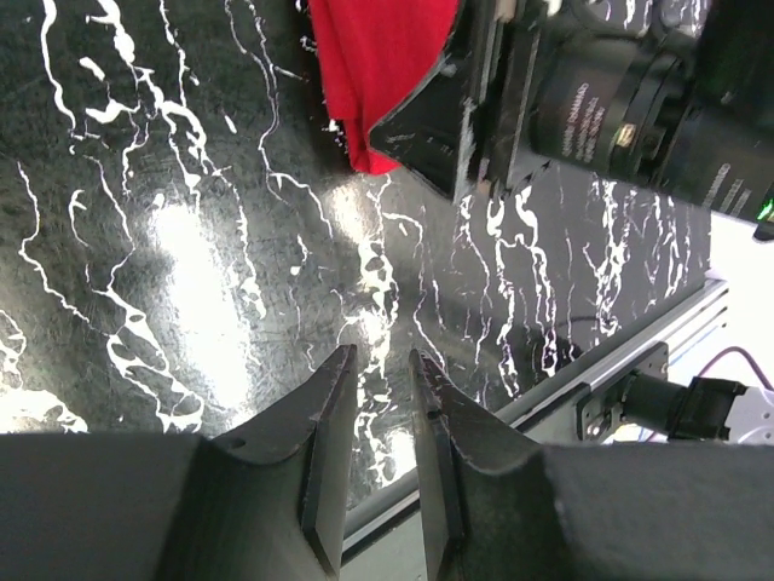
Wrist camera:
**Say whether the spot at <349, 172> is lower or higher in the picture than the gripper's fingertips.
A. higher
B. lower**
A.

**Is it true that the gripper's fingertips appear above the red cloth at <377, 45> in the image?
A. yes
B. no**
B.

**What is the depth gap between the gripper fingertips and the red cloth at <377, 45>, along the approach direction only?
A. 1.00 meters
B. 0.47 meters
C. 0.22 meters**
C.

